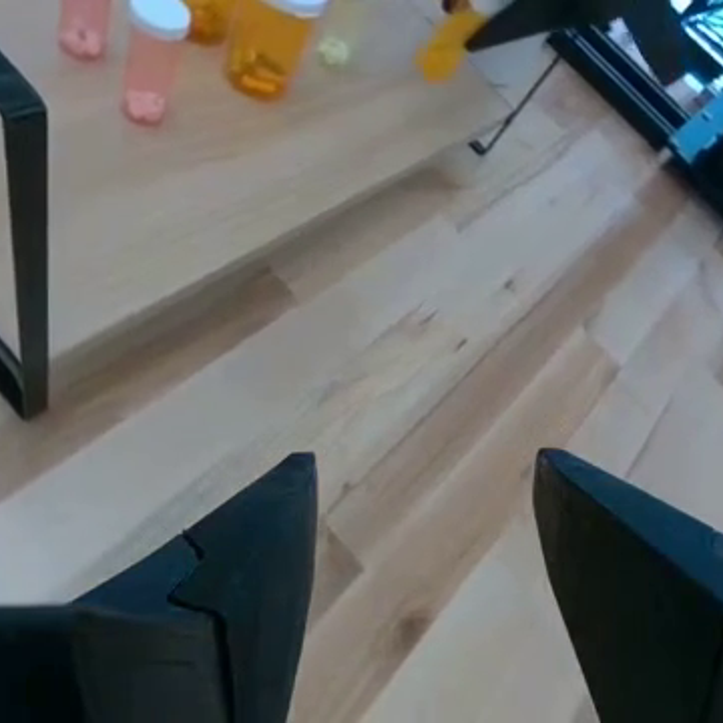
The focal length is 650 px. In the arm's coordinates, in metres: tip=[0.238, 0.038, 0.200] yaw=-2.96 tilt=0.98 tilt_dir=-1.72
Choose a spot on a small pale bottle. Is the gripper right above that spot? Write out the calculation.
Small pale bottle: at (147, 39)
Where the gripper would land: (169, 651)
Error right in the picture ~ -0.069 m
Error up in the picture ~ 0.248 m
Picture right, in the arm's axes = (cos(yaw), sin(yaw)) = (cos(-2.96), sin(-2.96)) = (-0.984, -0.181)
Picture up, in the arm's axes = (-sin(yaw), cos(yaw)) = (0.181, -0.984)
Move = error right * picture right + error up * picture up = -0.069 * (-0.984, -0.181) + 0.248 * (0.181, -0.984) = (0.113, -0.232) m
Goal = tip + move = (0.238, 0.038) + (0.113, -0.232) = (0.351, -0.194) m
Length of the move = sqrt(0.113**2 + (-0.232)**2) = 0.258 m
Lined up (within 0.02 m)? 0.258 >= 0.02, so no
